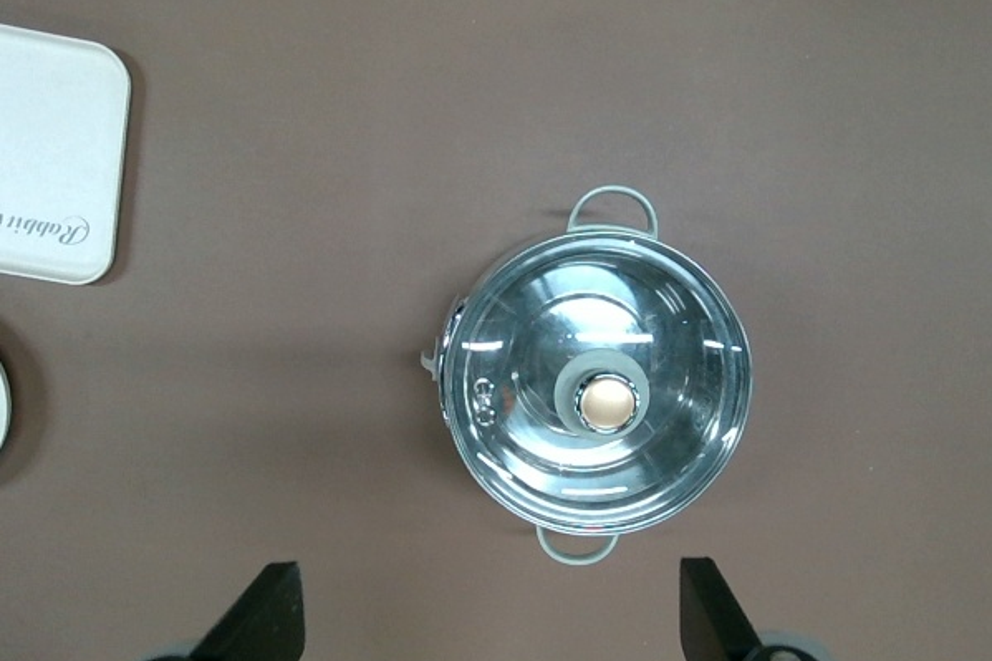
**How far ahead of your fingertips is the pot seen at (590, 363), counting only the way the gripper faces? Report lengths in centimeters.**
29.5

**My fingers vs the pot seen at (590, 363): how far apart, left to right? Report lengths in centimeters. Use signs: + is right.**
+5.4

